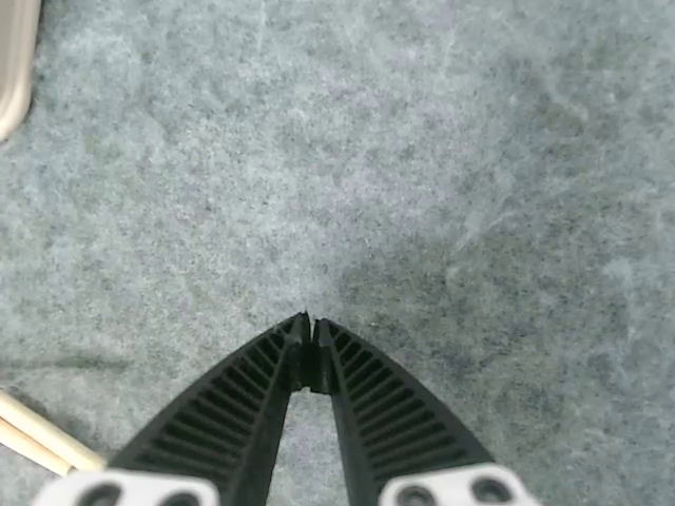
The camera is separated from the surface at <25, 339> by 15.6 cm.
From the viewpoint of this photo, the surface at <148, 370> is 14.9 cm away.
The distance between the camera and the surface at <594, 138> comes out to 14.1 cm.
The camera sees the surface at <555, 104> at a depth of 14.4 cm.
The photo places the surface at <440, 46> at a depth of 15.0 cm.
